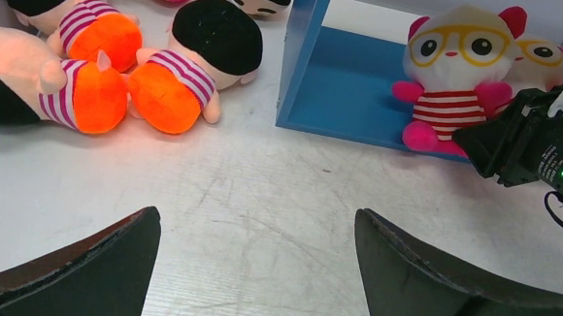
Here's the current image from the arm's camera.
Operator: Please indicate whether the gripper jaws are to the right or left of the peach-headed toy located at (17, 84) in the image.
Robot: right
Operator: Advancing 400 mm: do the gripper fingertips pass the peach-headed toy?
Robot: yes
